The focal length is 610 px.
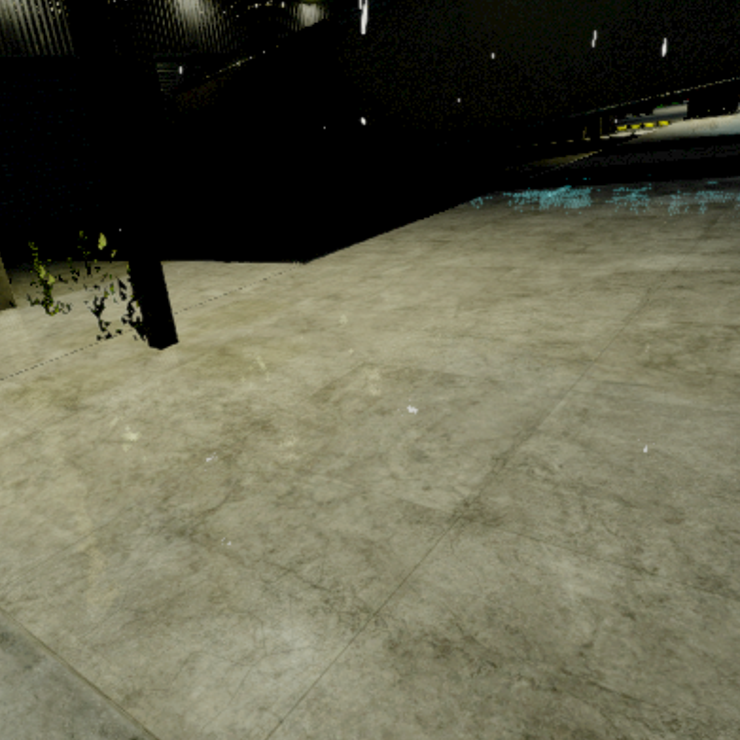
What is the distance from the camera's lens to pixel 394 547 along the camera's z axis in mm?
2163

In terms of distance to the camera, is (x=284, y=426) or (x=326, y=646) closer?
(x=326, y=646)

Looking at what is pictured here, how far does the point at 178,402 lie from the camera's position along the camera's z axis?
3.58m

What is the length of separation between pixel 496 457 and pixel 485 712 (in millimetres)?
1278

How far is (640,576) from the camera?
77.7 inches

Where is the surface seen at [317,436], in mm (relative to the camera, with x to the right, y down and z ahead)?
(-281, 337, 3013)

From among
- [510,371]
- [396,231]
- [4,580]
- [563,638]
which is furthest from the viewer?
[396,231]

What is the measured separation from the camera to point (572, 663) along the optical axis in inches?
65.9

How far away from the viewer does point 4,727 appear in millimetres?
1493

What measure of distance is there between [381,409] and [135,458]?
1301 mm

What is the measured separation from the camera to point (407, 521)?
90.7 inches

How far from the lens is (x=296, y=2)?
18.5 metres

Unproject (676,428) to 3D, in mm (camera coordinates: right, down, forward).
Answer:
(1298, 263, 2819)

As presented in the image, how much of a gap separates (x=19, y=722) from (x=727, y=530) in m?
2.25

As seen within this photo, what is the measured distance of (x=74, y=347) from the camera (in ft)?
16.0

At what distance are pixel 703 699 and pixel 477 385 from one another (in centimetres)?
201

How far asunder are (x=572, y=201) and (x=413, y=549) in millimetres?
8075

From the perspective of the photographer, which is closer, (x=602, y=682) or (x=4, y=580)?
(x=602, y=682)

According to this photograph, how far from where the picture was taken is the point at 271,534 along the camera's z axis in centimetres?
228

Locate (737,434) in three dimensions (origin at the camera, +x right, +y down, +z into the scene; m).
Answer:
(1.49, 0.28, 2.74)

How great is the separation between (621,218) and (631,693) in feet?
22.4

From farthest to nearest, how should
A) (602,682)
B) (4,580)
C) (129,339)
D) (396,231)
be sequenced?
(396,231) > (129,339) > (4,580) > (602,682)

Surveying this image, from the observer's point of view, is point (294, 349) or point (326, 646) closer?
point (326, 646)
